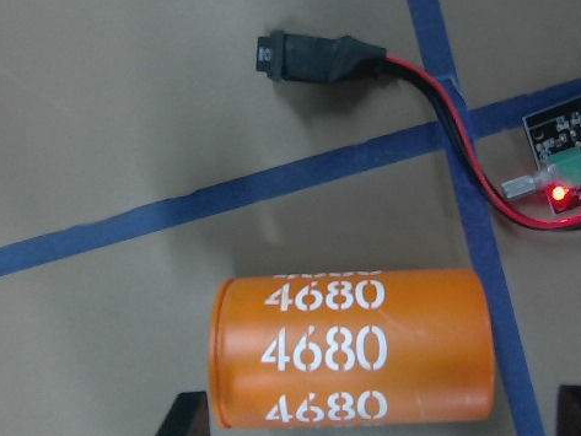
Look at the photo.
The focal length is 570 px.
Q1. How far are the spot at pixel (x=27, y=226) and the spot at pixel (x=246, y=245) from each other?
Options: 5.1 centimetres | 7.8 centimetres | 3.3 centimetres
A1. 7.8 centimetres

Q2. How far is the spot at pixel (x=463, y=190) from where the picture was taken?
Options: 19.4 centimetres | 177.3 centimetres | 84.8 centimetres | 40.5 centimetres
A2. 19.4 centimetres

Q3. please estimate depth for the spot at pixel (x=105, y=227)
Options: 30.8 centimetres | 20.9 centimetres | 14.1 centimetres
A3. 20.9 centimetres

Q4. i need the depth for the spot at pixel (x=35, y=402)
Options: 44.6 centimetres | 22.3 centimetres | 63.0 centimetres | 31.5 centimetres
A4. 22.3 centimetres

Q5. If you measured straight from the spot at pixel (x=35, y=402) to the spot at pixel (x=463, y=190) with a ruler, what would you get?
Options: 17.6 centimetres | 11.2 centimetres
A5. 17.6 centimetres

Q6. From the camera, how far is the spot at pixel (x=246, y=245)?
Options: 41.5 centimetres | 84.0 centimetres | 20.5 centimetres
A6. 20.5 centimetres

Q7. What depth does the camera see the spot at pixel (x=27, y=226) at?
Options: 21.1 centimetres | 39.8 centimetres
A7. 21.1 centimetres

